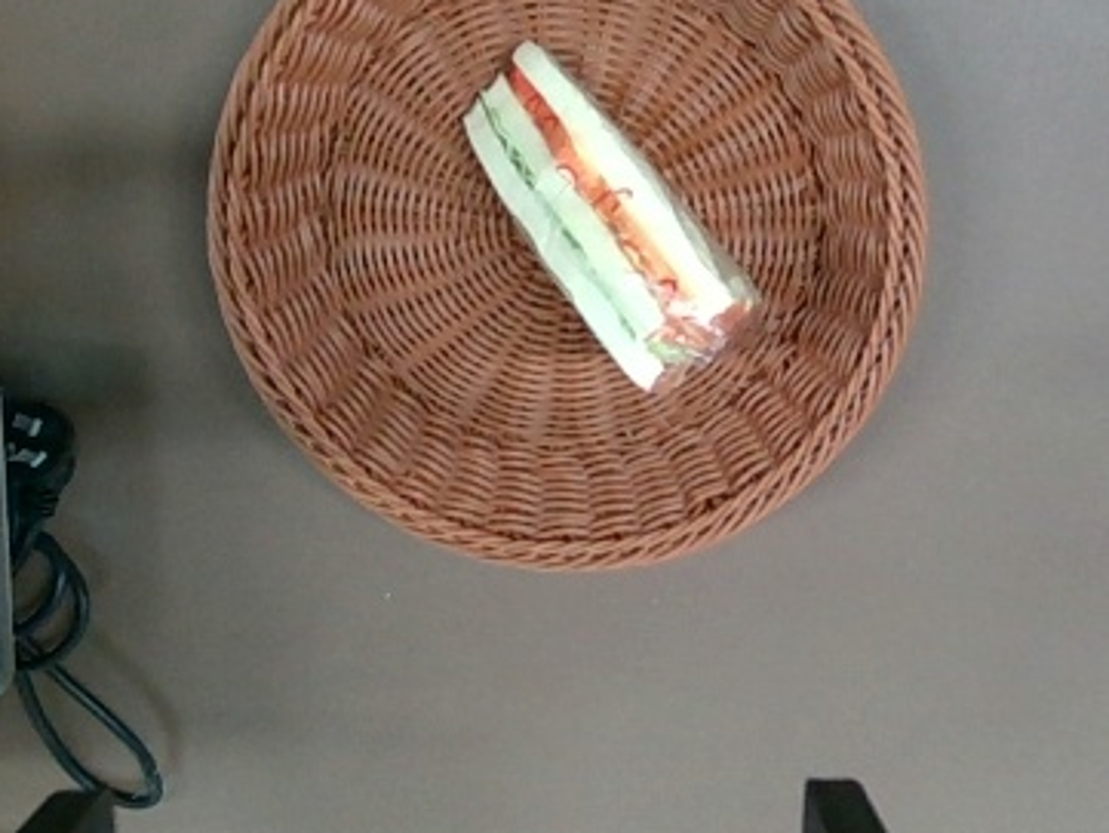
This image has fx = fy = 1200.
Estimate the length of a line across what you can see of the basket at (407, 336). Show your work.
Physical size ~ 28.8 cm
Edge pixels: (210, 215), (923, 215)
Apparent size = 923 - 210 = 713 px
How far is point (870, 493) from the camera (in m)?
0.581
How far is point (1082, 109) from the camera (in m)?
0.524
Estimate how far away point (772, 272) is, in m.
0.530
